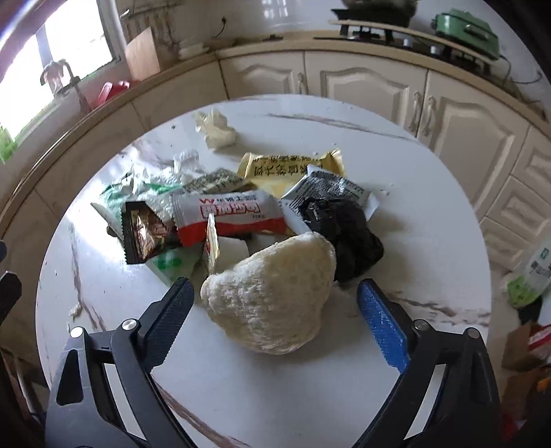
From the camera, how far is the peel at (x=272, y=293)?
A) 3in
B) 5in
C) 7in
A
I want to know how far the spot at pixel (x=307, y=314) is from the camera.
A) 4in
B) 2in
A
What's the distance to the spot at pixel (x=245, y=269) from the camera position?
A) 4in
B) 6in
A
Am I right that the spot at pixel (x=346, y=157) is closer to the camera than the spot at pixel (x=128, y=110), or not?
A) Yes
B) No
A
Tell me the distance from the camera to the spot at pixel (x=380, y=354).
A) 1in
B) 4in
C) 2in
B
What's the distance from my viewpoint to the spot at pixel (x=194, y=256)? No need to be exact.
5in
